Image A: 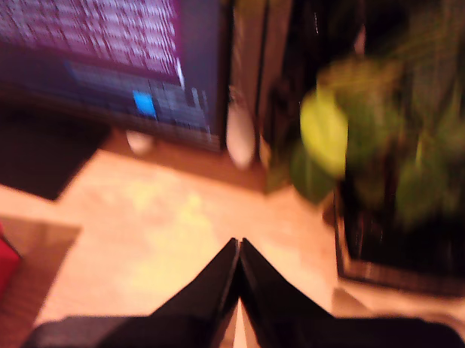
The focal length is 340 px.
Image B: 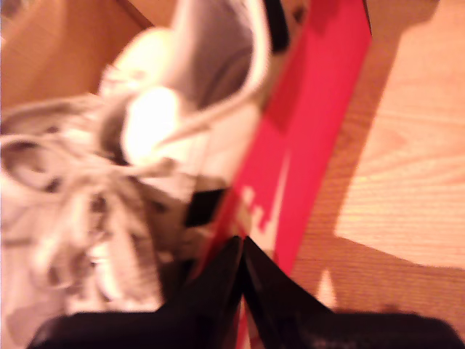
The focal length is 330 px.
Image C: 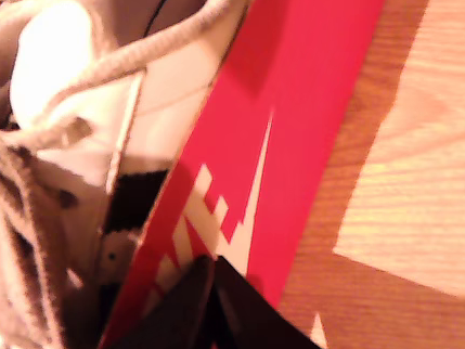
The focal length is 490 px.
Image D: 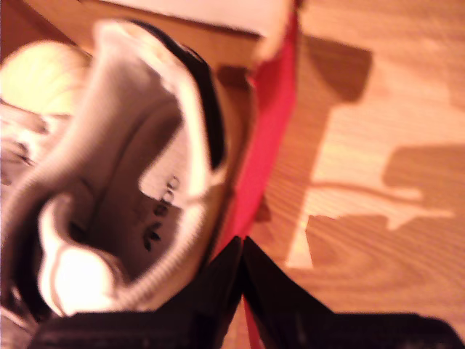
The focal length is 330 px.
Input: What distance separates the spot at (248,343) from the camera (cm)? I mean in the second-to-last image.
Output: In camera coordinates, the spot at (248,343) has a depth of 8.7 cm.
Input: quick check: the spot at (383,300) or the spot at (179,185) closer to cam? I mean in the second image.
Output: Of the spot at (383,300) and the spot at (179,185), the shallower in depth is the spot at (179,185).
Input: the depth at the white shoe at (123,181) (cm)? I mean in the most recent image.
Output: The distance from the camera to the white shoe at (123,181) is 19.6 cm.
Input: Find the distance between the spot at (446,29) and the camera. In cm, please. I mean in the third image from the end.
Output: In camera coordinates, the spot at (446,29) has a depth of 20.5 cm.
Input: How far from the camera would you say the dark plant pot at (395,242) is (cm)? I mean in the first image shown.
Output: From the lens, the dark plant pot at (395,242) is about 34.1 cm away.
